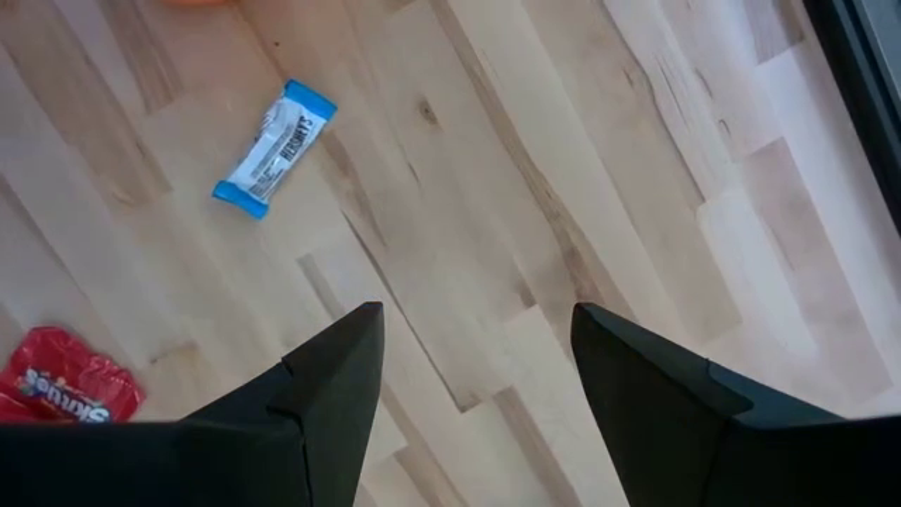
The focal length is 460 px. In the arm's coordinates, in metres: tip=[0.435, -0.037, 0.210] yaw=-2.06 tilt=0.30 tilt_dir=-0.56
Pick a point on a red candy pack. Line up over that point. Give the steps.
Red candy pack: at (64, 382)
Where the gripper would land: (457, 259)
Error right in the picture ≈ -0.258 m
Error up in the picture ≈ -0.079 m
Picture right, in the arm's axes = (cos(yaw), sin(yaw)) = (cos(-2.06), sin(-2.06)) = (-0.470, -0.883)
Picture up, in the arm's axes = (-sin(yaw), cos(yaw)) = (0.883, -0.470)
Move = error right × picture right + error up × picture up = -0.258 × (-0.470, -0.883) + (-0.079) × (0.883, -0.470) = (0.052, 0.265) m
Target = tip + move = (0.435, -0.037) + (0.052, 0.265) = (0.487, 0.228) m
Length of the move = √(0.052² + 0.265²) = 0.270 m
Lined up to begin with (within 0.02 m)? 0.270 ≥ 0.02, so no
